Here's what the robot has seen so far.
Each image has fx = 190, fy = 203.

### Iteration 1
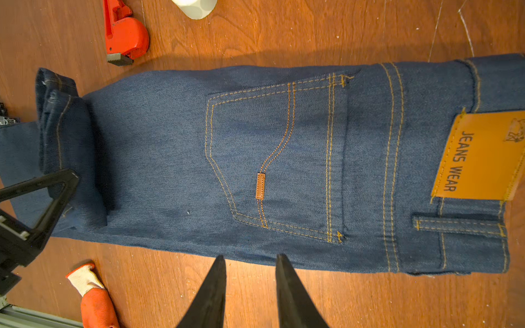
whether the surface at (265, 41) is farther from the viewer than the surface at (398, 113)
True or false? True.
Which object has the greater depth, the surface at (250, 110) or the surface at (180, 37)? surface at (180, 37)
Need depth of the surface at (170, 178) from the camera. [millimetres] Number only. 240

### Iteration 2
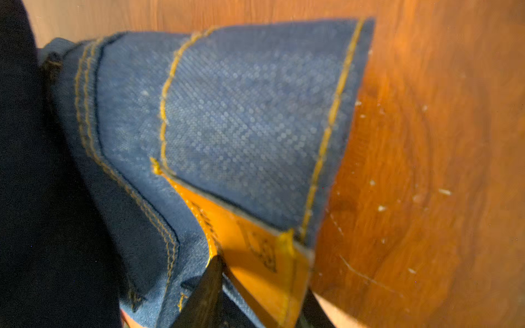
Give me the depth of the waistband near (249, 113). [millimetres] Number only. 56
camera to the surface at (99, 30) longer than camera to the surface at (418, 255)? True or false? True.
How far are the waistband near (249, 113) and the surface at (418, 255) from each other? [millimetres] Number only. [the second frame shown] 73
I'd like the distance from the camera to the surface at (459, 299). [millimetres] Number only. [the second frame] 65
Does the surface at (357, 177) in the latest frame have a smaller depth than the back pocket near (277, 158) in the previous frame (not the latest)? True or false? True.
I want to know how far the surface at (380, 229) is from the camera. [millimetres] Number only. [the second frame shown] 72
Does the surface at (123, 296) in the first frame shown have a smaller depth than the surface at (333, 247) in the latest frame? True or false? False.
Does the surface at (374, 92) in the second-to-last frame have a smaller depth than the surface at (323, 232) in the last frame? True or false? False.
